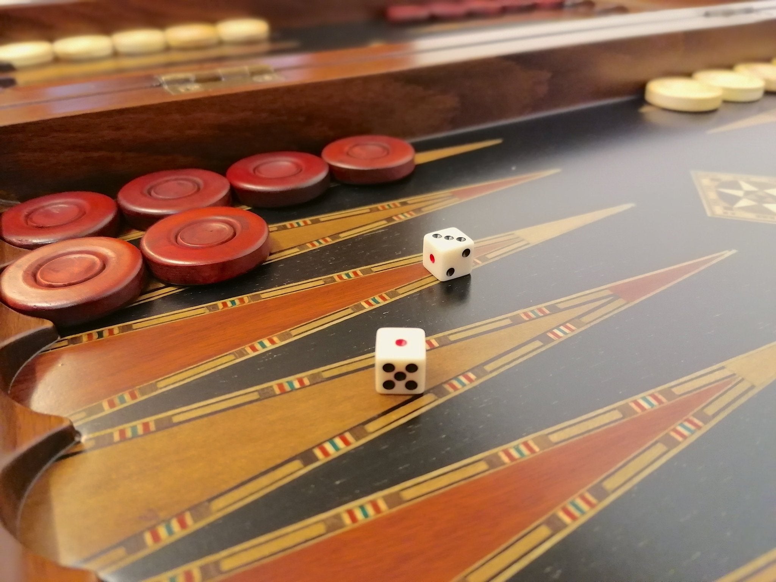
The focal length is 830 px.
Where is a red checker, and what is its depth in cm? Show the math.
Position in the image: (205, 245)
Endpoints: (143, 254), (268, 236)
Span in the image = √((268 - 143)² + (254 - 236)²) = 126 px
Actual span ≈ 3.3 cm
Depth = focal length · actual span / span in the image = 830 · 3.3 / 126 = 21.7 cm
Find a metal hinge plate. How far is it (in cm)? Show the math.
Position in the image: (217, 78)
Endpoints: (161, 85), (279, 74)
Span in the image = √((279 - 161)² + (85 - 74)²) = 119 px
Actual span ≈ 3.8 cm
Depth = focal length · actual span / span in the image = 830 · 3.8 / 119 = 26.5 cm
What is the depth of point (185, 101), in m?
0.248
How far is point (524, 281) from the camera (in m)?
0.219
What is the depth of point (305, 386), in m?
0.185
